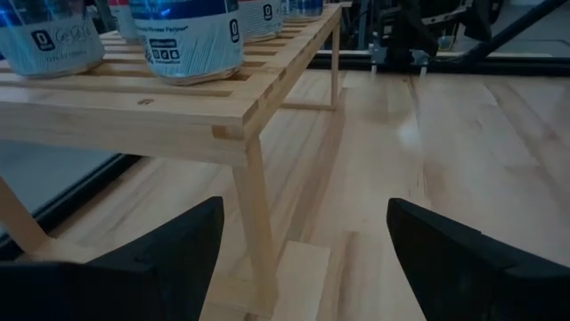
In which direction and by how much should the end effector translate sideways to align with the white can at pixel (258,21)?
Just about 0.034m left.
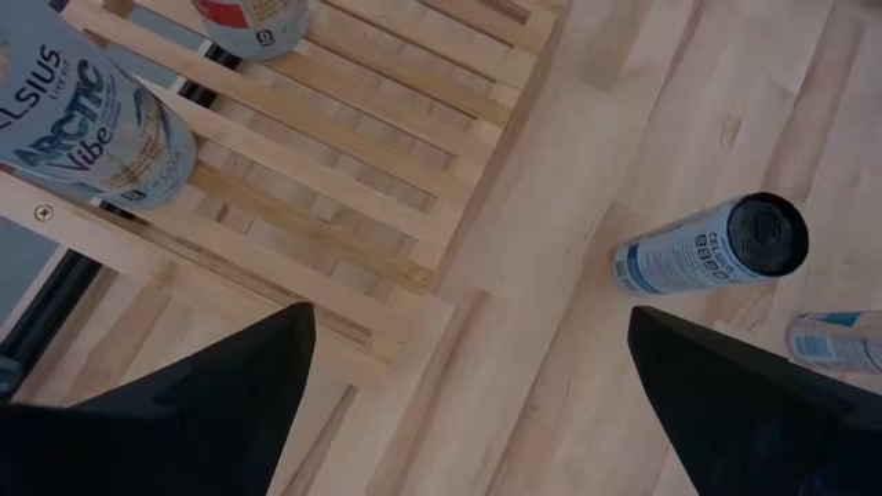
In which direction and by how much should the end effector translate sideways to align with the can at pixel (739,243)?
Just about 0.173m right.
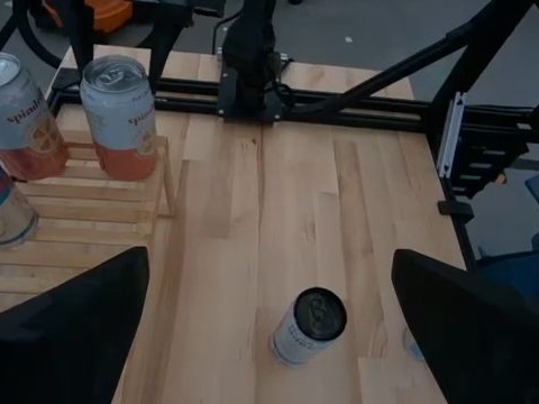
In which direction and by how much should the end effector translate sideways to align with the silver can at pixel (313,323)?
Just about 0.054m right.
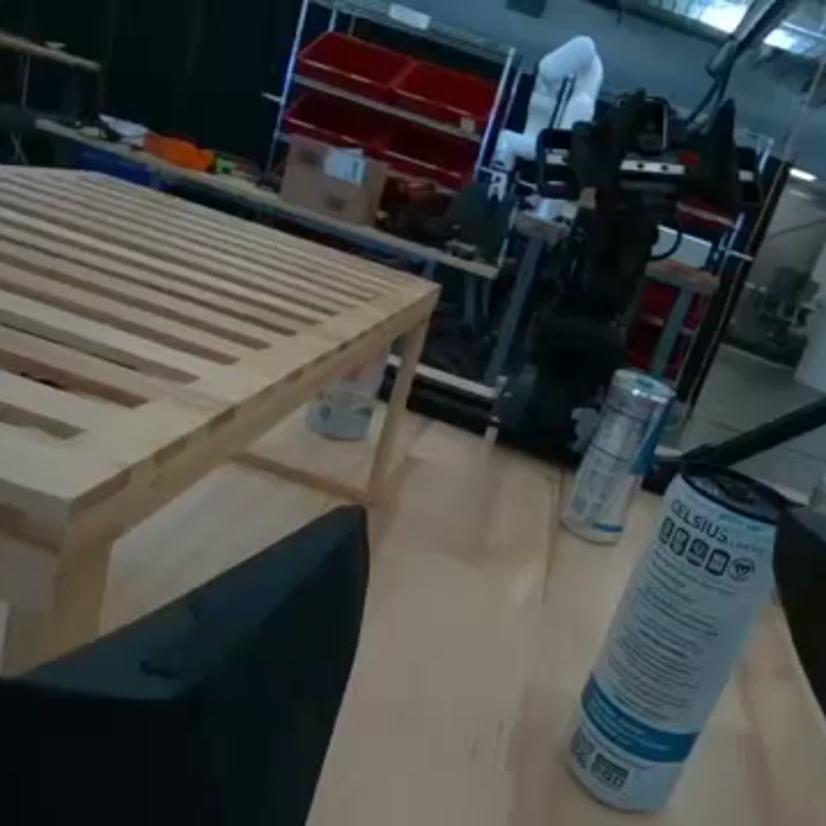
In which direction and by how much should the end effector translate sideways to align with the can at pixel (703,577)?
Just about 0.064m right.
